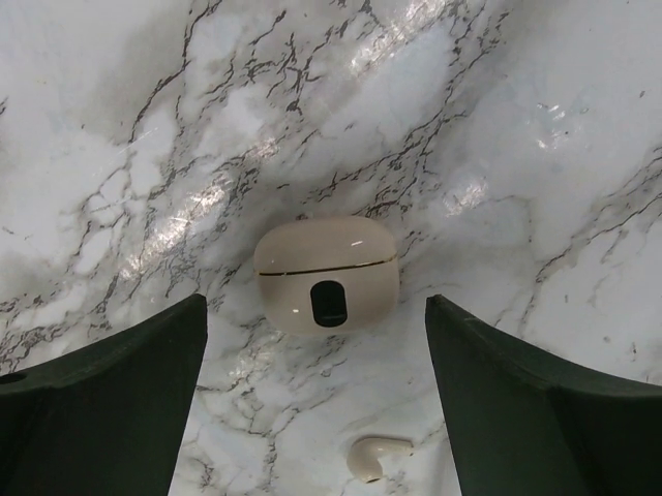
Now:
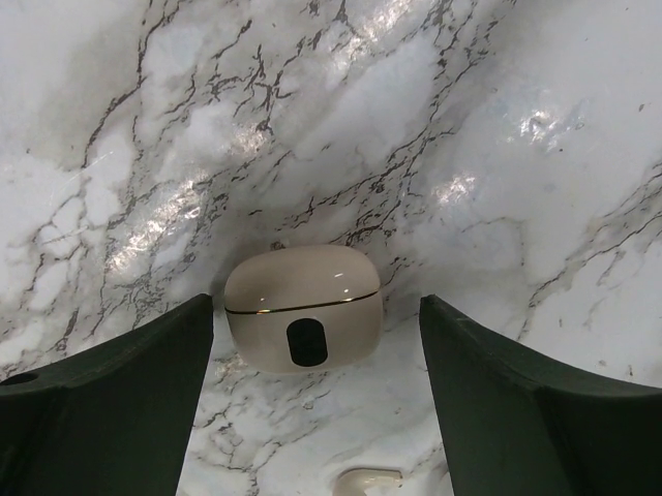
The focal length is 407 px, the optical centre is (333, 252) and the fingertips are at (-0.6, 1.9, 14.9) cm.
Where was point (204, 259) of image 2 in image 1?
[234, 229]
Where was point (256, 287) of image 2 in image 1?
[282, 252]
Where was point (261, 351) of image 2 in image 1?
[286, 311]
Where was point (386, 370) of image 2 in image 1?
[400, 340]
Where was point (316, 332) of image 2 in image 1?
[337, 293]
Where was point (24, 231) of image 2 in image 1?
[74, 200]
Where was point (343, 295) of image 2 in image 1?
[363, 259]
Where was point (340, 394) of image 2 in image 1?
[356, 362]
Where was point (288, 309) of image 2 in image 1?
[312, 271]
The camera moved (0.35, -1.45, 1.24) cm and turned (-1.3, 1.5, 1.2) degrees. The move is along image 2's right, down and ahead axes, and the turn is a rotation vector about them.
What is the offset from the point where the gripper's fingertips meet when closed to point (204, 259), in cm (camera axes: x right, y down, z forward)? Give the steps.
Same point in image 1: (234, 229)
Lens distortion: small
With the camera's turn undone = (234, 229) rotated by (1.3, -1.5, -1.2) degrees = (222, 222)
Parallax in y = 222 - 259 = -37 px
Pixels from centre = 222 - 252 = -30 px
Depth = (focal length * move down - pixels from centre * move ahead) / parallax = (407 * (-1.45) - (-30) * 1.24) / (-37) = (-590.15 - (-37.2)) / (-37) = -552.95 / (-37) = 14.9 cm
Right of the camera = (x - centre x) * depth / focal length = (204 - 333) * 14.9 / 407 = -4.7 cm
Down from the camera = (y - centre y) * depth / focal length = (259 - 252) * 14.9 / 407 = 0.3 cm
Offset = (right, down, depth) - fingertips = (-4.7, 0.3, 14.9) - (-0.6, 1.9, 14.9) = (-4.1, -1.6, 0.0) cm
Between the fingers? maybe
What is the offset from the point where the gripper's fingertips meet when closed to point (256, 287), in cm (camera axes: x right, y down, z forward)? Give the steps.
Same point in image 1: (282, 252)
Lens distortion: small
With the camera's turn undone = (282, 252) rotated by (1.3, -1.5, -1.2) degrees = (271, 244)
Parallax in y = 244 - 287 = -43 px
Pixels from centre = 244 - 252 = -8 px
Depth = (focal length * move down - pixels from centre * move ahead) / parallax = (407 * (-1.45) - (-8) * 1.24) / (-43) = (-590.15 - (-9.92)) / (-43) = -580.23 / (-43) = 13.5 cm
Right of the camera = (x - centre x) * depth / focal length = (256 - 333) * 13.5 / 407 = -2.6 cm
Down from the camera = (y - centre y) * depth / focal length = (287 - 252) * 13.5 / 407 = 1.2 cm
Offset = (right, down, depth) - fingertips = (-2.6, 1.2, 13.5) - (-0.6, 1.9, 14.9) = (-2.0, -0.7, -1.4) cm
Between the fingers? maybe
